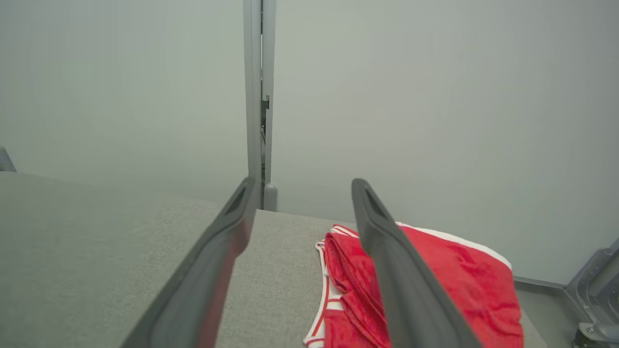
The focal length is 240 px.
**Question:** Looking at this photo, is pixel (567, 180) farther from the camera than the garment near (455, 275)? (yes/no)
**Answer:** yes

**Question:** Which has the larger distance to the camera, pixel (148, 175) or pixel (560, 162)? Answer in a sentence.
**Answer:** My answer is pixel (148, 175).

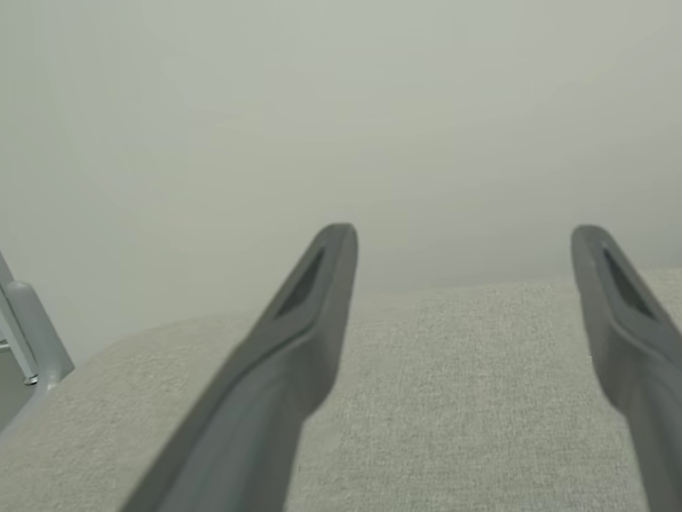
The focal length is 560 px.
**Question:** Looking at this photo, is pixel (402, 131) farther from the camera than pixel (115, 172)? (yes/no)
**Answer:** no

**Question:** Which has the larger distance to the camera, pixel (534, 164) or pixel (0, 370)? Answer in a sentence.
**Answer:** My answer is pixel (0, 370).

